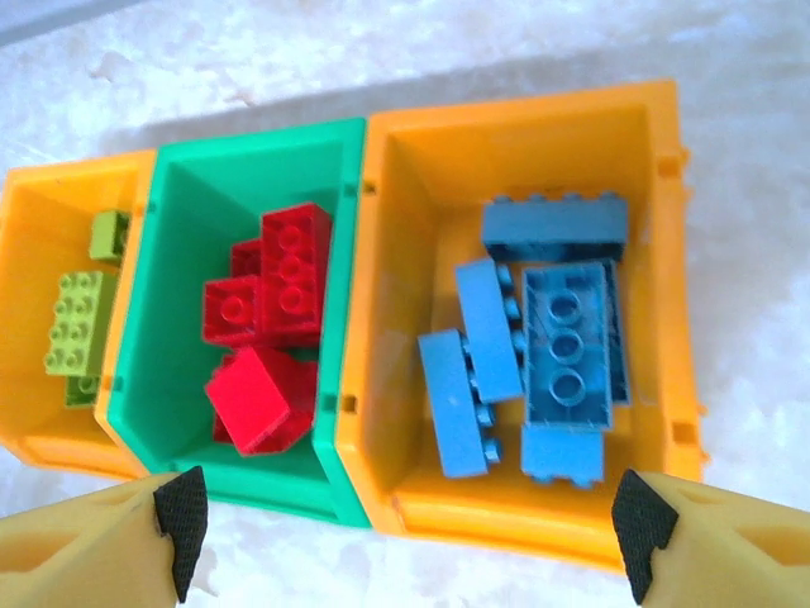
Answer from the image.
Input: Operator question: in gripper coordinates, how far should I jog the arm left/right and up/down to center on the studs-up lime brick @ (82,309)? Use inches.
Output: left 7.9, down 2.4
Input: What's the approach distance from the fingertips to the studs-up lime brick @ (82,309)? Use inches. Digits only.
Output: 8.2
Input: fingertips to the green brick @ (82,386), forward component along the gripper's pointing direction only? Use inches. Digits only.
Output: 7.7
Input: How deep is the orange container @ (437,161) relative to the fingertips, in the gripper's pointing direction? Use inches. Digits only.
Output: 6.5
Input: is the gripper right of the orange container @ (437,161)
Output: nope
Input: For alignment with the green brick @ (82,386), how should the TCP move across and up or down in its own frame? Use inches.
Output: left 8.1, down 4.3
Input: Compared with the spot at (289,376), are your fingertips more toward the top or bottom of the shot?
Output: bottom
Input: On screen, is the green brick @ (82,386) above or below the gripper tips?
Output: above
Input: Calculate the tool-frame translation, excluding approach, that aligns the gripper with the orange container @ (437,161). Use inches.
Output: right 0.6, up 1.3
